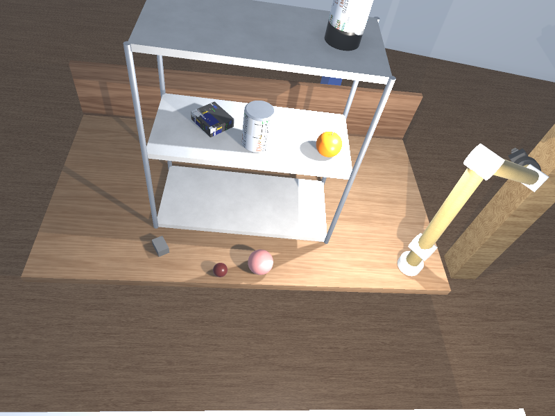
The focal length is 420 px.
the box at <212, 119> camera distance:
106.3 cm
measured distance the spot at pixel <374, 74> to the ball at <220, 270>:
63.2 cm
dist the block at <160, 246> to the box at <212, 119>:
38.2 cm
estimated depth of the block at <160, 246>:
116.5 cm
relative depth the spot at pixel <282, 373> wrt the ball at <220, 270>:
76.2 cm
camera range to the spot at pixel <182, 204>:
127.6 cm
camera range to the spot at pixel <374, 74>:
82.3 cm
